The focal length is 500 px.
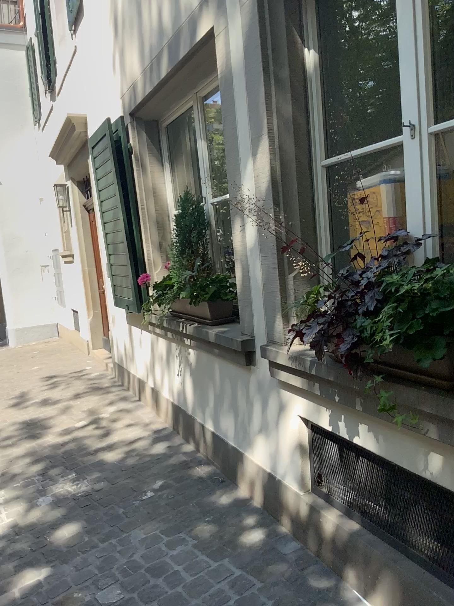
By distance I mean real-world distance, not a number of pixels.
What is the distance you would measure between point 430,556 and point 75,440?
2.84m

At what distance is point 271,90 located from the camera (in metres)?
2.10

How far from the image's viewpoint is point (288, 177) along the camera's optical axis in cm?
215

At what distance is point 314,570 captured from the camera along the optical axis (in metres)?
2.07

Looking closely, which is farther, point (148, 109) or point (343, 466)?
point (148, 109)

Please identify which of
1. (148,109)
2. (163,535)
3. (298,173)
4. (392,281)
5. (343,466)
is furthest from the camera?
(148,109)

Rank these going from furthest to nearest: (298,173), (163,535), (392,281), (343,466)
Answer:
1. (163,535)
2. (298,173)
3. (343,466)
4. (392,281)

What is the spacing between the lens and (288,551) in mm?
2215

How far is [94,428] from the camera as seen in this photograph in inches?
158

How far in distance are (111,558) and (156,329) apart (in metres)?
1.68

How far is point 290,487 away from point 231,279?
123 cm

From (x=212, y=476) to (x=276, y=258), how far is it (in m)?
1.48

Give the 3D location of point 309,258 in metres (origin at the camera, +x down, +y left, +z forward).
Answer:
(-0.17, -0.32, 1.96)

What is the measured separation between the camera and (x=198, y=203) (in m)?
3.32

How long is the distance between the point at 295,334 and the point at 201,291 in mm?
1438

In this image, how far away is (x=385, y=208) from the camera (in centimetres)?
243

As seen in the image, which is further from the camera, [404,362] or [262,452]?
[262,452]

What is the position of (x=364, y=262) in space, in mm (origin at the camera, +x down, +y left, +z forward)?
(-131, -464, 1718)

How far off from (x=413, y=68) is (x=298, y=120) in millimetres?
576

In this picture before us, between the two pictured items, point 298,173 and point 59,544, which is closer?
point 298,173

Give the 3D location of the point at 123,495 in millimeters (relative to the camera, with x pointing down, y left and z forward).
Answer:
(1114, 605, 2908)

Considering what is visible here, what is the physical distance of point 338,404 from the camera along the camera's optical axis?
6.17 feet

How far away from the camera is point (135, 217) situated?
4008 millimetres
